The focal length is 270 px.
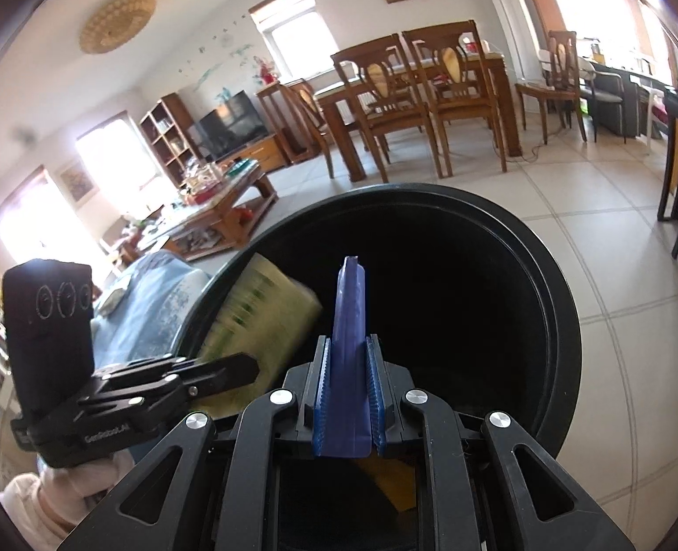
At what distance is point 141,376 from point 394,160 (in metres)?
2.307

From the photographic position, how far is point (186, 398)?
0.421 ft

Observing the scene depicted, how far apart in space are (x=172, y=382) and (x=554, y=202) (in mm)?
1679

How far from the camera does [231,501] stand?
0.040 m

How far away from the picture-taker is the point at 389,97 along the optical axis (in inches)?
55.89

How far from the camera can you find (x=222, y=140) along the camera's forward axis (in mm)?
3293

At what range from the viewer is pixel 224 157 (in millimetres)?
3399

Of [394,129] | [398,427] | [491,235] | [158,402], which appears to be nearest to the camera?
[398,427]

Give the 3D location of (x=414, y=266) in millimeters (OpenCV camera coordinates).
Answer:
(71, -9, 250)

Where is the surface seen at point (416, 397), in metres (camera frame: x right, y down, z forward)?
(0.024, 0.038, 0.076)

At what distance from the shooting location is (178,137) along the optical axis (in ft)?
10.998

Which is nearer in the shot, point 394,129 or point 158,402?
point 158,402

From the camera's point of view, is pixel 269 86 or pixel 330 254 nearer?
pixel 330 254

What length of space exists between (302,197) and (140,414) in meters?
2.331

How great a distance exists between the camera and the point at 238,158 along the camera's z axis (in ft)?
10.451

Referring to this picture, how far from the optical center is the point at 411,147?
7.294 feet

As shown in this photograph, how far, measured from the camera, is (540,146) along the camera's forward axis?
153.7 centimetres

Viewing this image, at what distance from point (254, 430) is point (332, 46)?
375.2 cm

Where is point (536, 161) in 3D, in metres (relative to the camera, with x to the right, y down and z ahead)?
(1.385, -0.815, 1.421)

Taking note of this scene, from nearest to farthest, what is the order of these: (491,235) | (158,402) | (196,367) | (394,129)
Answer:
(158,402) < (196,367) < (491,235) < (394,129)

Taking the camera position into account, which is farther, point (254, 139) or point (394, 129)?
point (254, 139)

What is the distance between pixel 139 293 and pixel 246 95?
3496 millimetres

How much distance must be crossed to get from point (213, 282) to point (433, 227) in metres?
0.210
